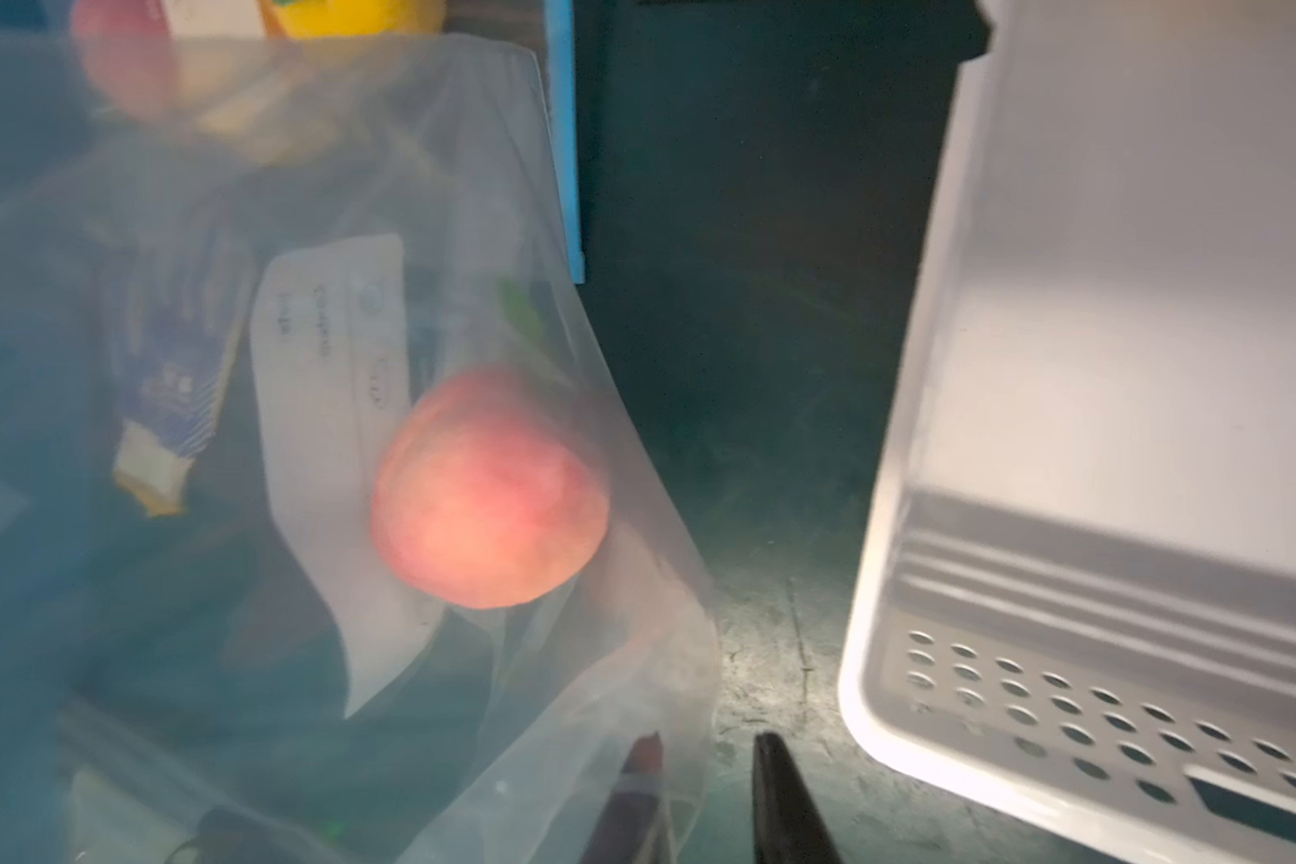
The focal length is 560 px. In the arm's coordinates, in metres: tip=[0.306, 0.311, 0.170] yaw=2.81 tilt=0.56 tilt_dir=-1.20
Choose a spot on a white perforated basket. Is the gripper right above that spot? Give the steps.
White perforated basket: at (1023, 723)
Going straight down, the gripper lands at: (838, 573)
Gap right in the picture ≈ 0.062 m
Gap up in the picture ≈ -0.022 m
Picture right, in the arm's axes = (cos(yaw), sin(yaw)) = (cos(2.81), sin(2.81)) = (-0.946, 0.326)
Picture up, in the arm's axes = (-sin(yaw), cos(yaw)) = (-0.326, -0.946)
Move = gap right * picture right + gap up * picture up = 0.062 * (-0.946, 0.326) + (-0.022) * (-0.326, -0.946) = (-0.051, 0.041) m
New position = tip + move = (0.306, 0.311) + (-0.051, 0.041) = (0.255, 0.352) m
Length of the move = sqrt((-0.051)^2 + 0.041^2) = 0.065 m
Lined up (within 0.02 m)? 0.065 >= 0.02, so no
